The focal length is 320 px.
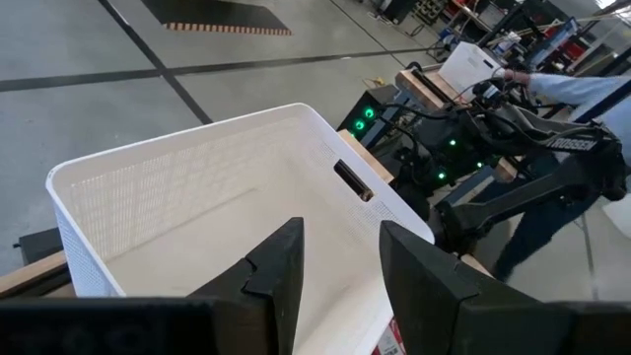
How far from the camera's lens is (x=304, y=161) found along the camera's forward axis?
1.792 ft

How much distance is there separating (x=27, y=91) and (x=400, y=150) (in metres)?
1.801

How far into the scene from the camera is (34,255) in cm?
65.0

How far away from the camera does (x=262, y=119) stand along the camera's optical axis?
1.480ft

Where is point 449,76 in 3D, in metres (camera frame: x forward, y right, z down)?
(1.819, 0.753, -0.594)

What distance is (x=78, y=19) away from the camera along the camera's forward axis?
1945mm

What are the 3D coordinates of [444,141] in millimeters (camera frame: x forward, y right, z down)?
(497, 197, -60)

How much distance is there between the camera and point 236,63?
247.3 centimetres

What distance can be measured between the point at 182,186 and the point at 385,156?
2.160 meters

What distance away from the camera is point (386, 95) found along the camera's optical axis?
223.5 cm

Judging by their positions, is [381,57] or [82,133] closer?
[82,133]

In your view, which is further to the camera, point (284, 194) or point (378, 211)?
point (284, 194)

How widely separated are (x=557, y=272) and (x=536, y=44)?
1.995 meters

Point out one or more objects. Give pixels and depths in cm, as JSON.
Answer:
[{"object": "basket", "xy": [90, 198], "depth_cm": 30.2}]

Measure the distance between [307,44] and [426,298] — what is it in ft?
11.801

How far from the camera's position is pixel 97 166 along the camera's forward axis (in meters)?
0.282

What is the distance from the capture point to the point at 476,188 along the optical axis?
5.599 ft

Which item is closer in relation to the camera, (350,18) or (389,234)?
(389,234)
